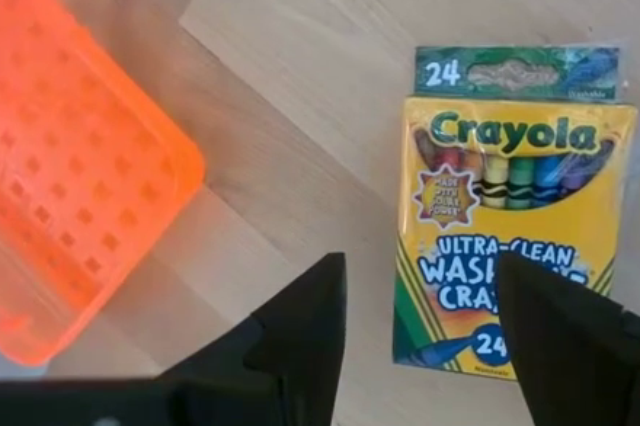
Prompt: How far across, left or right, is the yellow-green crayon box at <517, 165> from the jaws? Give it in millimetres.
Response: 31 right

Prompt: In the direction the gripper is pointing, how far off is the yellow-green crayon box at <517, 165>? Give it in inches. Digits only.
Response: 1.8

